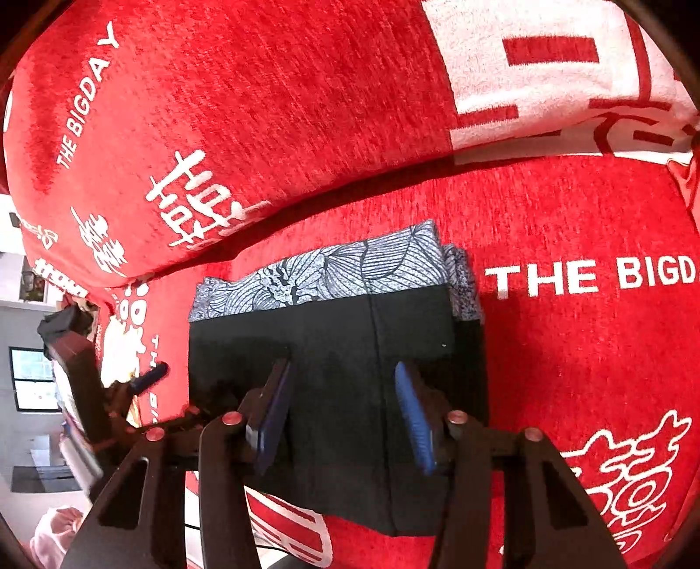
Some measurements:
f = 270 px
[INFO] line length the red sofa cover seen at [569, 350] to the black pants seen at [341, 372]: 159 mm
[INFO] the point at [302, 443] vs the point at [439, 285] closest: The point at [439, 285]
[INFO] the red sofa cover seen at [569, 350] observed depth: 137 mm
[INFO] distance the point at [514, 218] to the point at [442, 226]: 62 mm
